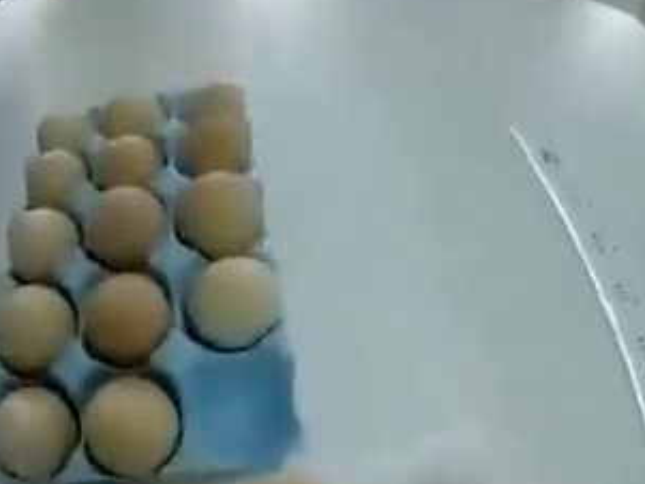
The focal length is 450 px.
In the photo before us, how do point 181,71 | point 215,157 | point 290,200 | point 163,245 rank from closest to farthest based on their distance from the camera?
1. point 163,245
2. point 215,157
3. point 290,200
4. point 181,71

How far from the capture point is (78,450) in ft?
0.480

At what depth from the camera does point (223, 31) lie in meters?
0.395

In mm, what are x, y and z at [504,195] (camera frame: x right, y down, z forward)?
(126, -35, 295)

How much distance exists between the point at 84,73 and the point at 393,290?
324 millimetres

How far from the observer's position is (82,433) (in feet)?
0.494

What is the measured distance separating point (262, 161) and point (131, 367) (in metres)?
0.161

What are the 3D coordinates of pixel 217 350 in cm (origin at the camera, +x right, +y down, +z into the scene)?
(-4.4, 4.5, 18.1)

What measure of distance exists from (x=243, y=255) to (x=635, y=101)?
1.710 ft

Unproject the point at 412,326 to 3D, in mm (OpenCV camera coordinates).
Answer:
(47, 43, 227)

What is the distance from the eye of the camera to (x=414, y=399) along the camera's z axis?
0.669ft

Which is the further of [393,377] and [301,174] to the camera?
[301,174]

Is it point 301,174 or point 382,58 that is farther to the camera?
point 382,58

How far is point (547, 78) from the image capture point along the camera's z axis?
0.419 metres

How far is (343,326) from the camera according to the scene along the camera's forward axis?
0.223 meters

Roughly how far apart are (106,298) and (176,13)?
0.369 m

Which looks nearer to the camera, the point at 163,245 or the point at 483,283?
the point at 163,245

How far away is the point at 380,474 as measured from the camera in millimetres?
180

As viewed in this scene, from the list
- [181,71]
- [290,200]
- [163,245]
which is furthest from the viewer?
[181,71]

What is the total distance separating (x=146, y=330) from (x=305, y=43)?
1.028ft

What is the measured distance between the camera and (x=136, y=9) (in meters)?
0.428

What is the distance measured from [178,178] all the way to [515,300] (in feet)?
0.651

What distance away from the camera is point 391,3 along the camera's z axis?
0.473 meters
